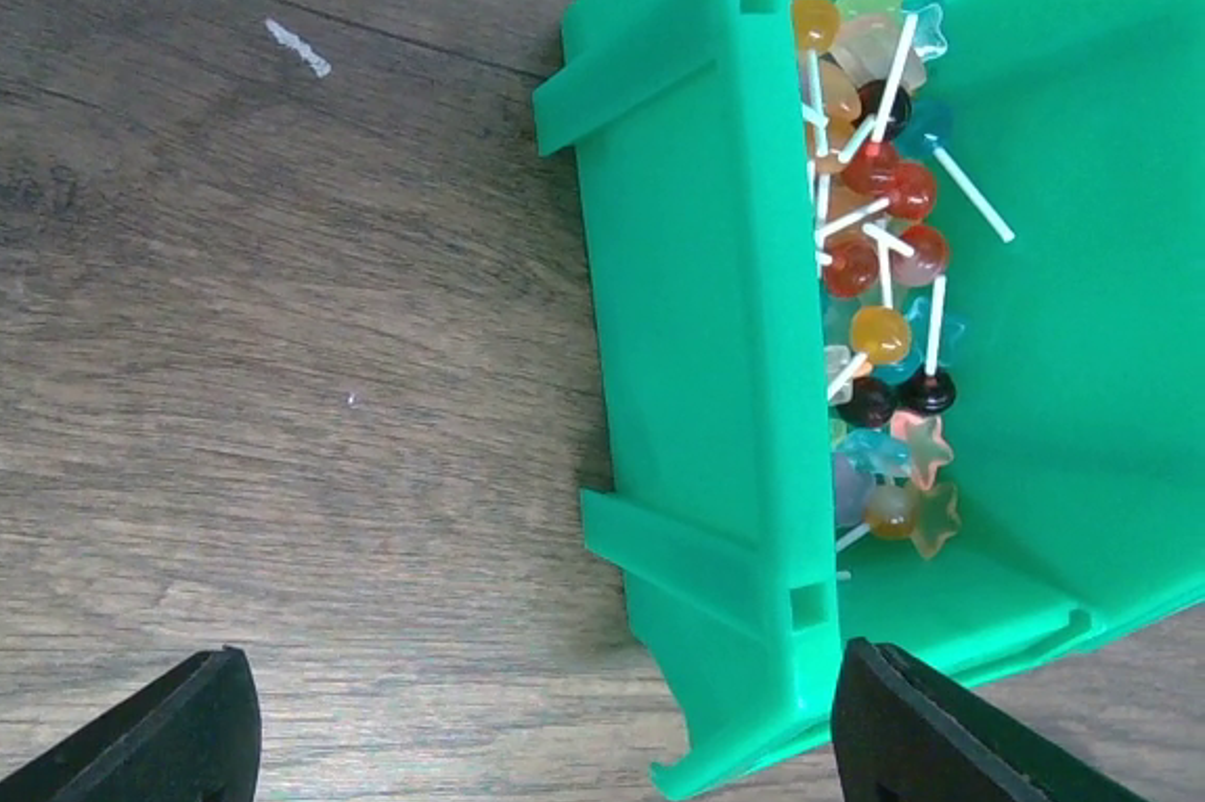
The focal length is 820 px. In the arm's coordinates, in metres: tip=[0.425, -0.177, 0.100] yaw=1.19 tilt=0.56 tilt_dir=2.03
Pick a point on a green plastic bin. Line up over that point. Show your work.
Green plastic bin: at (1071, 70)
Where the gripper would land: (390, 548)
Offset right in the image ≈ 0.141 m
Offset up in the image ≈ 0.103 m
Image right, in the arm's axes = (cos(yaw), sin(yaw)) = (cos(1.19), sin(1.19)) = (0.372, 0.928)
Image up, in the arm's axes = (-sin(yaw), cos(yaw)) = (-0.928, 0.372)
Move = offset right · image right + offset up · image up = 0.141 · (0.372, 0.928) + 0.103 · (-0.928, 0.372) = (-0.043, 0.169) m
Target = tip + move = (0.425, -0.177) + (-0.043, 0.169) = (0.382, -0.008) m
Distance to move = √((-0.043)² + 0.169²) = 0.174 m
Lined up already (within 0.02 m)? 0.174 ≥ 0.02, so no
